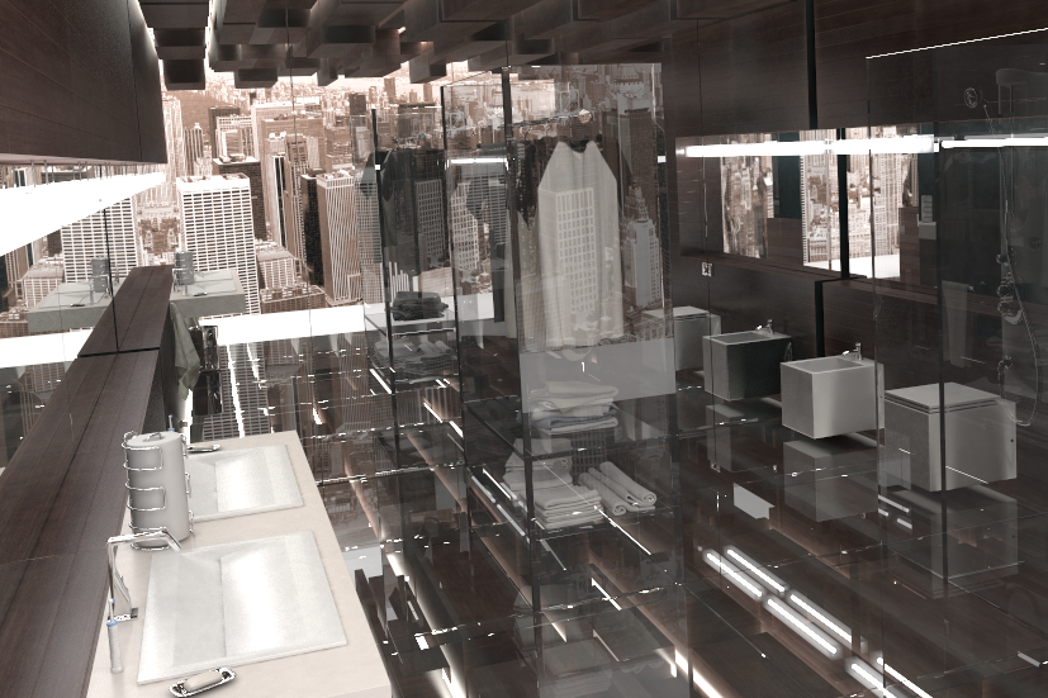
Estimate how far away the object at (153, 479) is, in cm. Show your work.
Edges: (170, 429), (179, 542)
Actual span ≈ 27.1 cm
Apparent span = √((179 - 170)² + (542 - 429)²) = 113 px
Focal length ≈ 1120 px
Depth = focal length · actual span / apparent span = 1120 · 27.1 / 113 = 268.6 cm
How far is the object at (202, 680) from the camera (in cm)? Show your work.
Edges: (171, 693), (233, 671)
Actual span ≈ 11.2 cm
Apparent span = √((233 - 171)² + (693 - 671)²) = 66 px
Depth = focal length · actual span / apparent span = 1120 · 11.2 / 66 = 190.1 cm
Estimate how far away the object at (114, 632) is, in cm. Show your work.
Edges: (111, 600), (116, 673)
Actual span ≈ 13.0 cm
Apparent span = √((116 - 111)² + (673 - 600)²) = 73 px
Depth = focal length · actual span / apparent span = 1120 · 13.0 / 73 = 199.5 cm
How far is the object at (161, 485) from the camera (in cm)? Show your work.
Edges: (170, 429), (179, 542)
Actual span ≈ 27.1 cm
Apparent span = √((179 - 170)² + (542 - 429)²) = 113 px
Depth = focal length · actual span / apparent span = 1120 · 27.1 / 113 = 268.6 cm
